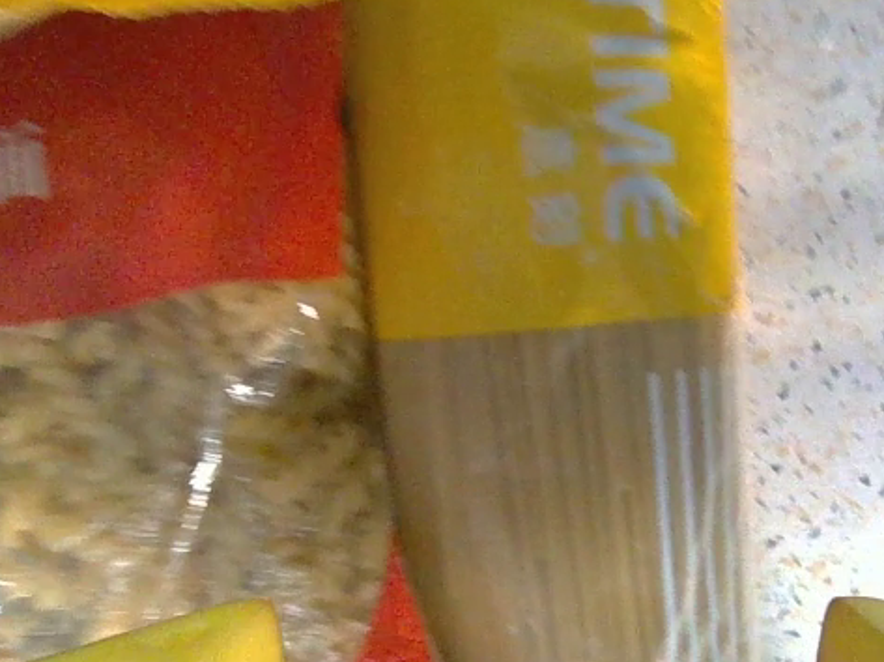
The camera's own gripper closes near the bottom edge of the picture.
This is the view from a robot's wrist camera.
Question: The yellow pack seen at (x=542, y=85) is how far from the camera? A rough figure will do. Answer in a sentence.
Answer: The distance from the camera to the yellow pack seen at (x=542, y=85) comes out to 13 centimeters.

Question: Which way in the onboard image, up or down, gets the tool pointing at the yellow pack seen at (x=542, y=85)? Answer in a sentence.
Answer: Seen from the hand camera, aiming at the yellow pack seen at (x=542, y=85) calls for a shift up.

